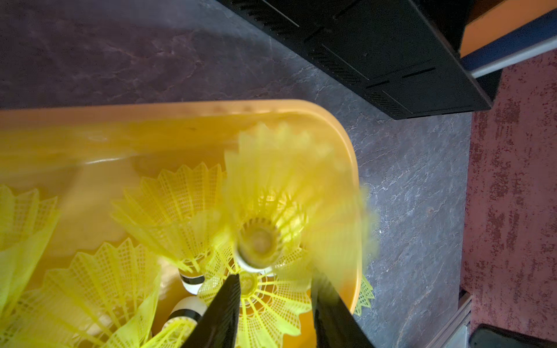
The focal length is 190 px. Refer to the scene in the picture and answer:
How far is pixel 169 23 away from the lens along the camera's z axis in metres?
0.13

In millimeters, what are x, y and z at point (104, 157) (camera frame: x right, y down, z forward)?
(-101, -9, 115)

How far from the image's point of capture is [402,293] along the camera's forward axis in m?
0.31

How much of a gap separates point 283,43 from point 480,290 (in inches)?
25.93

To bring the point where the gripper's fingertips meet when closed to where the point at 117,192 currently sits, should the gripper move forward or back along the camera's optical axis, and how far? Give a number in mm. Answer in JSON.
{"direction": "forward", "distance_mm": 26}

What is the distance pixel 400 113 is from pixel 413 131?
6.8cm

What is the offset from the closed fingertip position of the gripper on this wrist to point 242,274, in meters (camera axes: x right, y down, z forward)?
(-0.019, 0.001, 0.012)

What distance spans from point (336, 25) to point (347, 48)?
0.93 inches

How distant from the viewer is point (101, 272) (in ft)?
0.39

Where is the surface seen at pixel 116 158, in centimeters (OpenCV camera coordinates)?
(-9.7, -0.8, 11.8)

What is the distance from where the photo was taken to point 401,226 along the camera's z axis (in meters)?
0.29

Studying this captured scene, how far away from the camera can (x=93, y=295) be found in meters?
0.12

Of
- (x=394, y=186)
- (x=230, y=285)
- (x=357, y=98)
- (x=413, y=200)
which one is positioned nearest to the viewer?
(x=230, y=285)

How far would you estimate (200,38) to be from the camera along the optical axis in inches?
5.41

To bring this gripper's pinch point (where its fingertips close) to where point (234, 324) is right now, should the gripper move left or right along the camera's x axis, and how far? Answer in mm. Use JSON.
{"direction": "left", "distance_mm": 17}

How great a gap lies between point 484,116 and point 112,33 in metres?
0.60

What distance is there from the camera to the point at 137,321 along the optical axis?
11.9cm

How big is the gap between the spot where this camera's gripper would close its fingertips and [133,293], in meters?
0.10

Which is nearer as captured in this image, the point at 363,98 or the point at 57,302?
the point at 57,302

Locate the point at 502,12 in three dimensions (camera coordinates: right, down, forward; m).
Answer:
(0.140, -0.093, 0.121)

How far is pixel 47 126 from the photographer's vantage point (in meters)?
0.06

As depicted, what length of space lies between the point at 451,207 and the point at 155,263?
473mm

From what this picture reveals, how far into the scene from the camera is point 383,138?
247 millimetres

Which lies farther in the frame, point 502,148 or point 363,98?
point 502,148

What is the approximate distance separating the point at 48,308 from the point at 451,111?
34.0cm

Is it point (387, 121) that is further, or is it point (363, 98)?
point (387, 121)

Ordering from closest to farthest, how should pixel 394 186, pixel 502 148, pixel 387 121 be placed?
pixel 387 121 → pixel 394 186 → pixel 502 148
